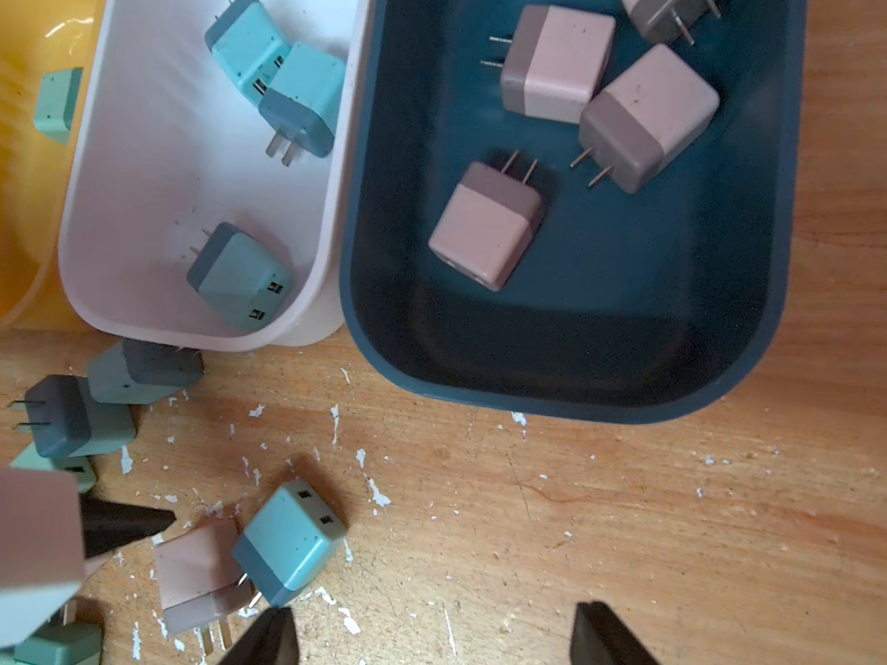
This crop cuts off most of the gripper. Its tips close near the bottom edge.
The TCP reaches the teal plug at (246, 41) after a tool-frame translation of 11.4 cm to the left, 12.9 cm up and 26.1 cm forward.
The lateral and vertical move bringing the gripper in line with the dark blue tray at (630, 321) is 9.4 cm to the right and 0.8 cm up.
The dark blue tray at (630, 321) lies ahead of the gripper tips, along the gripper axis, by 14.7 cm.
